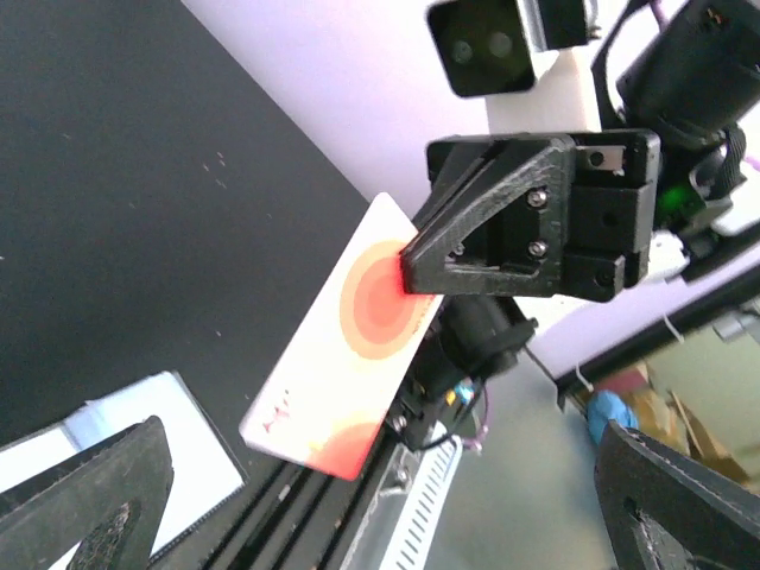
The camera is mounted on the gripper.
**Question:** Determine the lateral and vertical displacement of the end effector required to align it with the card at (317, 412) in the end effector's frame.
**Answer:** Left: 0.020 m, then down: 0.022 m

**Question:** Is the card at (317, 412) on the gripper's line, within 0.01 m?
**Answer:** No

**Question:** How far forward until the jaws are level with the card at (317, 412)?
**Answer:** 0.037 m

